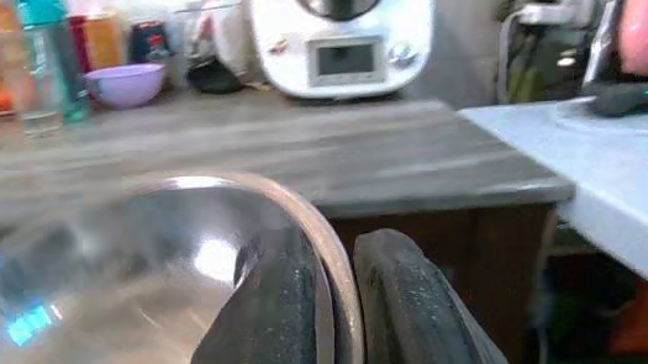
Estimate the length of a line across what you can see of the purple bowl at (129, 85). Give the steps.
True span: about 12.5 cm
Edges: (89, 90), (162, 82)
Span in the image = sqrt((162 - 89)^2 + (90 - 82)^2) = 73 px
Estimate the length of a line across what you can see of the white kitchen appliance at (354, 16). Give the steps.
True span: about 28.8 cm
Edges: (252, 16), (432, 16)
Span in the image = 432 - 252 = 180 px
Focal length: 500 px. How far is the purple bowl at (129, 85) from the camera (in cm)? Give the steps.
Depth = focal length * true span / span in the image = 500 * 12.5 / 73 = 85.6 cm
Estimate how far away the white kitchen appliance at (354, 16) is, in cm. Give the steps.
Depth = focal length * true span / span in the image = 500 * 28.8 / 180 = 80.0 cm
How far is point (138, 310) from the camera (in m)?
0.175
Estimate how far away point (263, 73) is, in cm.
101.4
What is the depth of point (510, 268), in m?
0.493
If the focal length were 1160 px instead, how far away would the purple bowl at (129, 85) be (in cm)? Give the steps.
Depth = focal length * true span / span in the image = 1160 * 12.5 / 73 = 198.6 cm
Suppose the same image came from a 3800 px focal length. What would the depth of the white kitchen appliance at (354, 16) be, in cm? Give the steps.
Depth = focal length * true span / span in the image = 3800 * 28.8 / 180 = 608.0 cm
